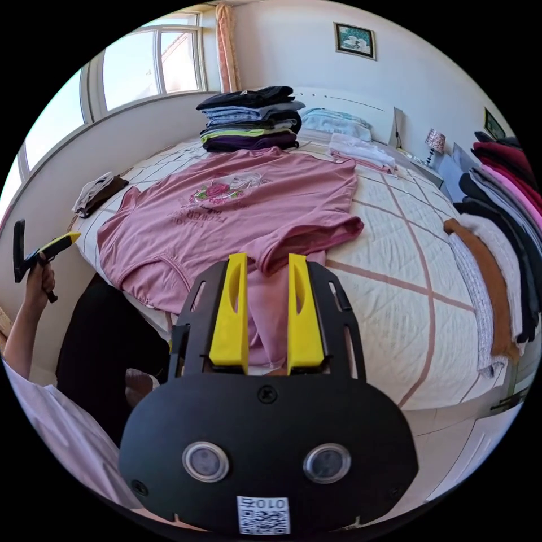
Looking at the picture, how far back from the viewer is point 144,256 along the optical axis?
8.80 inches

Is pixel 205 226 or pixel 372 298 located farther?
pixel 205 226

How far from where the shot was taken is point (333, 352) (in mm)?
62

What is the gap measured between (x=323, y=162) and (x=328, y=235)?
1.220 feet

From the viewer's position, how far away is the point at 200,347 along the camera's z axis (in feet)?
0.206

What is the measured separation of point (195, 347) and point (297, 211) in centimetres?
25.6

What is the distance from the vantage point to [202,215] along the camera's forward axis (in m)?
0.254

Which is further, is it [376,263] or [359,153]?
[359,153]

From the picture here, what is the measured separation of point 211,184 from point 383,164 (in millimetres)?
599

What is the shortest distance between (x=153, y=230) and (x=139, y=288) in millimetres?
118

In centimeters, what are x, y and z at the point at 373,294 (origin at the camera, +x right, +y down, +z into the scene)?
(13.0, 2.2, 17.7)

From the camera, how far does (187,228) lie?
241mm

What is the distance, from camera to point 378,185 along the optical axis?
1.186 ft

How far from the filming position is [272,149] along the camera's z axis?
17.08 inches

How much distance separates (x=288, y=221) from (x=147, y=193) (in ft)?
1.386

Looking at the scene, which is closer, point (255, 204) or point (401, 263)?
point (401, 263)

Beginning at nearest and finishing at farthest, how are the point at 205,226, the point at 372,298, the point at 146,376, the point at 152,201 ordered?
the point at 372,298 < the point at 205,226 < the point at 152,201 < the point at 146,376

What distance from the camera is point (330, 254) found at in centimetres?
21.6

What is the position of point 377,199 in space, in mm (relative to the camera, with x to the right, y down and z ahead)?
(260, -189, 310)

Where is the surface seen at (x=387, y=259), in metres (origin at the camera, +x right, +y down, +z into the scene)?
(0.177, -0.026, 0.205)

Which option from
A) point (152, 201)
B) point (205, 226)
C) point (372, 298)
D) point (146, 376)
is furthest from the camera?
point (146, 376)

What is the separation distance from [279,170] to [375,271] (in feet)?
1.124

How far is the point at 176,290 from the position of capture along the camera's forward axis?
195 mm
